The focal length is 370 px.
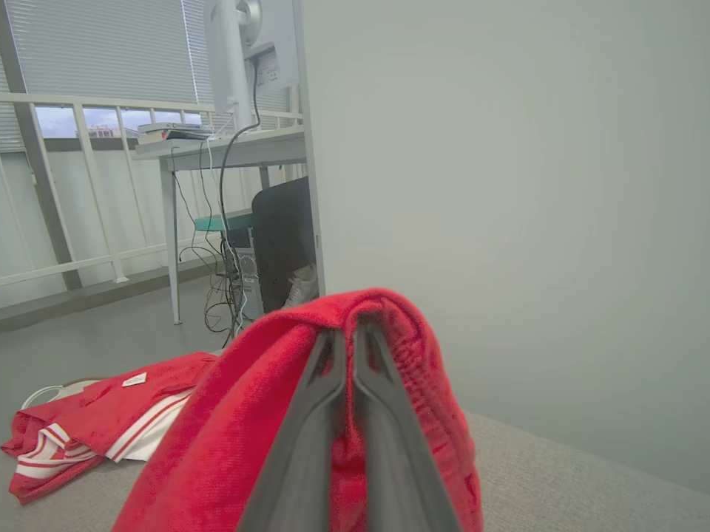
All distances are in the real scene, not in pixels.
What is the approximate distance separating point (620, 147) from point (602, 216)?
9.5cm

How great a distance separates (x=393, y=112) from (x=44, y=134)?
172.4 centimetres

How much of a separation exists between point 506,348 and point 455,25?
1.762ft

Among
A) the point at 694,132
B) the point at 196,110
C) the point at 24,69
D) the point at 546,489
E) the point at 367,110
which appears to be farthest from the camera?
the point at 196,110

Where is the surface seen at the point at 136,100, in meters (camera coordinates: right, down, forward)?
(-1.107, -0.842, 1.793)

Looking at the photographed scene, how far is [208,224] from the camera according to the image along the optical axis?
3.883 feet

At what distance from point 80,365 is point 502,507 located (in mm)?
1491

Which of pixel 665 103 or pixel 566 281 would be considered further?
pixel 566 281

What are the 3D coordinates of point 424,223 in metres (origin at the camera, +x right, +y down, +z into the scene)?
(0.130, -0.080, 0.690)

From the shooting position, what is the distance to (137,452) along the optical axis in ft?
1.20

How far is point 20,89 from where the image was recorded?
1.47 metres

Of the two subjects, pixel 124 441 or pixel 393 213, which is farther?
pixel 393 213

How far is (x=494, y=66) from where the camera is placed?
545mm

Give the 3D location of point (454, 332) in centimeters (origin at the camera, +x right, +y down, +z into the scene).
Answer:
(19.0, 12.7, 70.9)

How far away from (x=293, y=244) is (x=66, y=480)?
981mm

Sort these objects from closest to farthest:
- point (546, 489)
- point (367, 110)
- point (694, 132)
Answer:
point (546, 489), point (694, 132), point (367, 110)

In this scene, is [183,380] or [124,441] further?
[183,380]

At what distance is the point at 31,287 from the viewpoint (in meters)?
1.58

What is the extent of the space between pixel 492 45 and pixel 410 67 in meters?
0.14

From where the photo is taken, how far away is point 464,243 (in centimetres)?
65.4

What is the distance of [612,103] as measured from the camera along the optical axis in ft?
1.57

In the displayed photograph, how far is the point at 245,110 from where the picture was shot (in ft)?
3.72

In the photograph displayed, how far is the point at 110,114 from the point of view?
172.1cm
